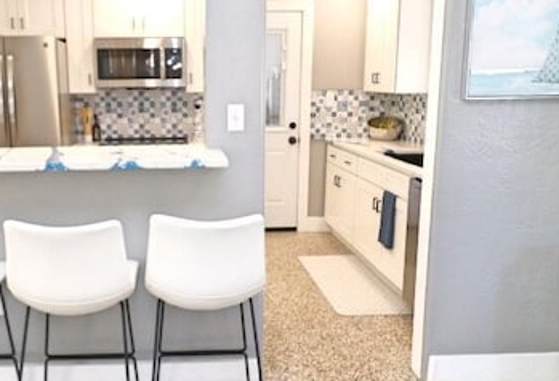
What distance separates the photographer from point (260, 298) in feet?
7.50

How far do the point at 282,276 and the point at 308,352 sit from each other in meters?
1.03

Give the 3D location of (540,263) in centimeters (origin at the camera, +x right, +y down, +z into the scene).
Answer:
(123, 35, 257)

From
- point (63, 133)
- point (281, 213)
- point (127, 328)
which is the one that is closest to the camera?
point (127, 328)

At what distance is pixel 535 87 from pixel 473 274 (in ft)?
3.00

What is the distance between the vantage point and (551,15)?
7.56 feet

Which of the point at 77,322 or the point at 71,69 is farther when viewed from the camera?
the point at 71,69

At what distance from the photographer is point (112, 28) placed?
3739 mm

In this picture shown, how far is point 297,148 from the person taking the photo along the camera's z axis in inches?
182

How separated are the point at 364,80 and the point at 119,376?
133 inches

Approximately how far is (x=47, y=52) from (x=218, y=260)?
257 cm

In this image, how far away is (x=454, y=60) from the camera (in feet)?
7.46

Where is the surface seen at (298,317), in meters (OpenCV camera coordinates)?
(0.10, 0.80, 3.11)

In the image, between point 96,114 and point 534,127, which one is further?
point 96,114

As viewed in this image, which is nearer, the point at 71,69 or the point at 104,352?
the point at 104,352

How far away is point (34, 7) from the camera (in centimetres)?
354

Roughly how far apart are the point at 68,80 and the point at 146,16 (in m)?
0.85

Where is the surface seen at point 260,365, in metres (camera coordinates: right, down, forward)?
(-0.10, 0.78, 2.16)

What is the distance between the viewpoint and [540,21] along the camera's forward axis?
2296 mm

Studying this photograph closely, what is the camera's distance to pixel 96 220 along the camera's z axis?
206 cm

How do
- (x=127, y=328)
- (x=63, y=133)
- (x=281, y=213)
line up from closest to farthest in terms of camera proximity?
(x=127, y=328) < (x=63, y=133) < (x=281, y=213)

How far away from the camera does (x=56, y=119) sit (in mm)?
3395

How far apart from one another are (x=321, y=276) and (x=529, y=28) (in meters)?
2.17
